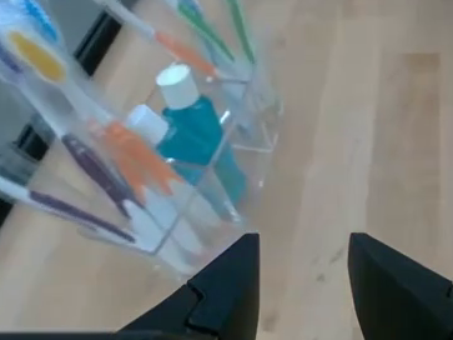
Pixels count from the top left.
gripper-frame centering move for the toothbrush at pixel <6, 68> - left: 0.131 m / up: 0.039 m
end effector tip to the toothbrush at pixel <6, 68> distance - 0.168 m
